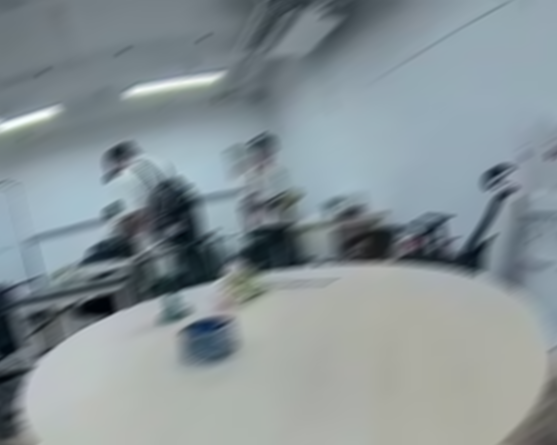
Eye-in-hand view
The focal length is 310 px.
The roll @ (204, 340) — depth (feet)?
1.5 ft.
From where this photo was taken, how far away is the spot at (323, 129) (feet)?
15.5 ft.
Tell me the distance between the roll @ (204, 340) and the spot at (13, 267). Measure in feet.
8.0 ft.
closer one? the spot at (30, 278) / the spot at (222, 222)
The spot at (30, 278).
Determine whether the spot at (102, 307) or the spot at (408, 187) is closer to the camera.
The spot at (102, 307).
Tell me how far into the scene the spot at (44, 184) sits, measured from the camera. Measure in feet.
14.0 ft.
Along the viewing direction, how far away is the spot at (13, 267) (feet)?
6.2 ft.
